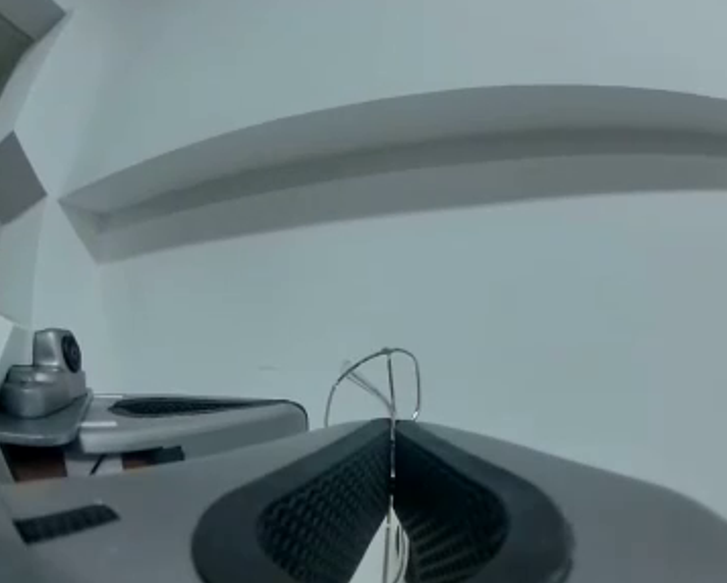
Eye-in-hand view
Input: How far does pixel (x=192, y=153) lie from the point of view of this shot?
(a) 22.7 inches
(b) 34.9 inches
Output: a
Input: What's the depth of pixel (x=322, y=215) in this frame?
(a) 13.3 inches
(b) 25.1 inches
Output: b
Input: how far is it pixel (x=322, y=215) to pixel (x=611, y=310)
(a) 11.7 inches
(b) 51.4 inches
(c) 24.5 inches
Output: c
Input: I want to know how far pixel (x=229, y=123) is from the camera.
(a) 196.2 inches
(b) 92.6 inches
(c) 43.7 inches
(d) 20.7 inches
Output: d
